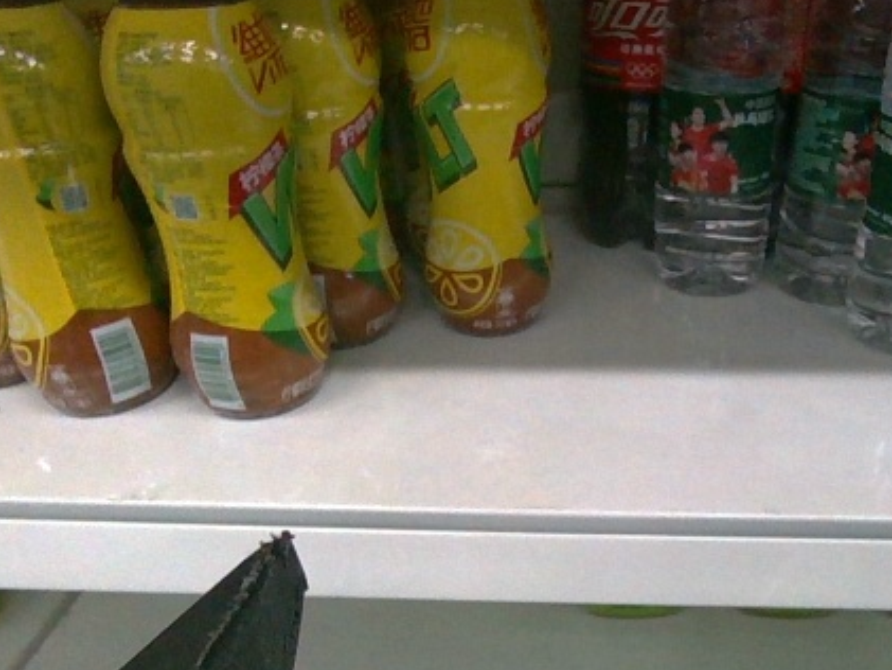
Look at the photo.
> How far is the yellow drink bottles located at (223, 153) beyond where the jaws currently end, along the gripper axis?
24.1 centimeters
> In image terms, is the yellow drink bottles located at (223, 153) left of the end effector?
yes
